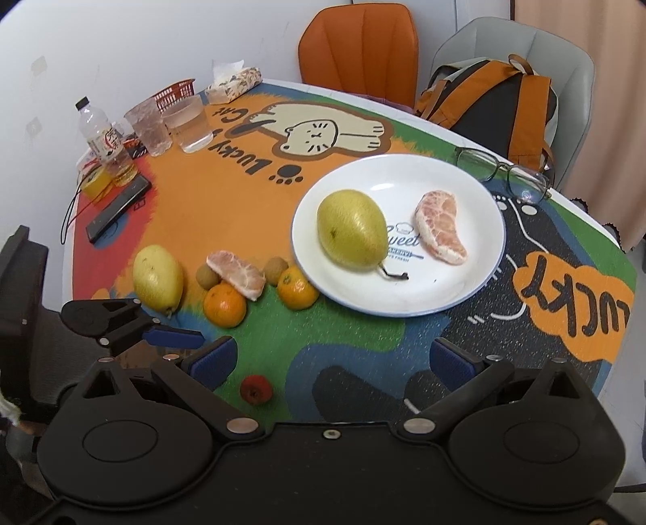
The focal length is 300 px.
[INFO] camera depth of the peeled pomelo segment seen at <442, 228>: 27.7 cm
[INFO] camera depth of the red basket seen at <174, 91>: 73.0 cm
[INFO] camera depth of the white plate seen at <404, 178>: 32.9 cm
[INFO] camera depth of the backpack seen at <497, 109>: 50.9 cm
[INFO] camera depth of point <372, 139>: 43.3 cm
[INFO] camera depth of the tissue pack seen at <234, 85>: 64.5 cm
